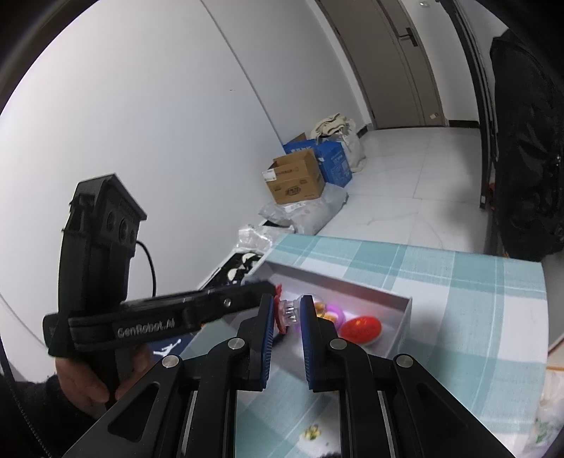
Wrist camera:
Prompt: Of the two, the spot at pixel <246, 106> and the spot at pixel <378, 308>, which one is farther back?
Response: the spot at pixel <246, 106>

Prompt: How far from the camera would you say the spot at pixel <309, 237> is, in cm?
Response: 37.6 cm

Prompt: Please report the distance between the lens and the spot at pixel <291, 98>. Report lengths in cm.
Response: 126.3 cm

Prompt: Am I right that the spot at pixel <408, 186> is closer to the camera than the spot at pixel <313, 61>, or not? Yes or no?
Response: yes

Prompt: Where along the depth axis is the spot at pixel <290, 248>, counting from the camera, in cm?
Response: 37.4 cm

Prompt: I'd like to know the distance between the spot at pixel <378, 308> and the spot at pixel <291, 98>. Report lengths in cm.
Response: 152.0 cm

